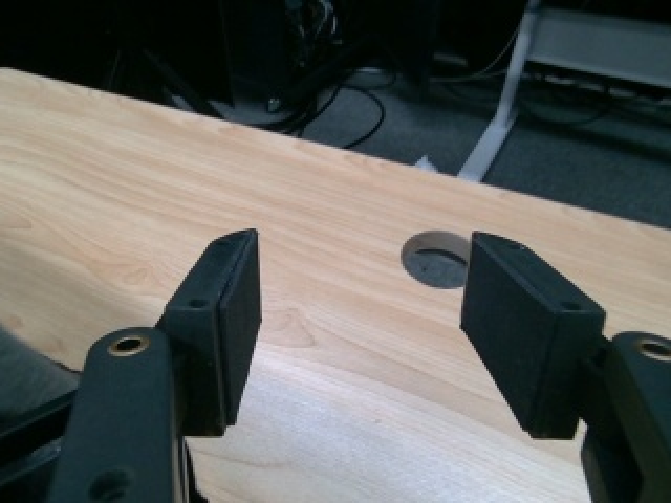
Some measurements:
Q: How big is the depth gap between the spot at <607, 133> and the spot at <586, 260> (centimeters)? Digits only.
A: 121.0
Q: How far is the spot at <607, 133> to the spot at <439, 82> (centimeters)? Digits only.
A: 61.3
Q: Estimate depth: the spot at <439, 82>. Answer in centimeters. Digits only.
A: 176.0
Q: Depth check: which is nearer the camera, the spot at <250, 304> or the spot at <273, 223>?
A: spot at <250, 304>
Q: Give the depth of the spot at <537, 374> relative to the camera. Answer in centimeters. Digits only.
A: 7.8
